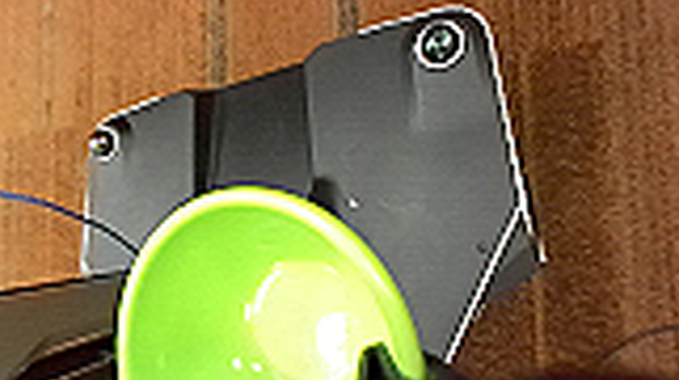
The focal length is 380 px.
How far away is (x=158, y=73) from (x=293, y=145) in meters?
0.609

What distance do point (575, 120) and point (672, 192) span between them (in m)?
0.172

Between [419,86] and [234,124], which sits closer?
[419,86]

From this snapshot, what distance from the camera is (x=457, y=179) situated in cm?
40.5

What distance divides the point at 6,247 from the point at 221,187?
39.98 inches

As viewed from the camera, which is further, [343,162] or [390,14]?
[390,14]

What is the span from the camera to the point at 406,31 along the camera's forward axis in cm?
44.4

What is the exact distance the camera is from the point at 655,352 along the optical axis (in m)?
0.570

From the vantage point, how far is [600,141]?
608 millimetres

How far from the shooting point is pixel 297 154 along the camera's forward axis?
0.527 meters

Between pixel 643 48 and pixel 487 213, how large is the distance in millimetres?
454

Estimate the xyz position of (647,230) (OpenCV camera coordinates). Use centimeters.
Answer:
(46.9, 6.1, 58.2)

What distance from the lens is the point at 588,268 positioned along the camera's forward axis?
23.76 inches

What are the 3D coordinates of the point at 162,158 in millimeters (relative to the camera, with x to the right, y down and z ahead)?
(-270, -48, 580)

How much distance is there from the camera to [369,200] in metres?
0.435

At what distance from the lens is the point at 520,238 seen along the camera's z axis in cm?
37.6

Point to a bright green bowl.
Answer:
[267,301]

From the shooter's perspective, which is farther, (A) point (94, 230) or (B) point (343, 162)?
(A) point (94, 230)
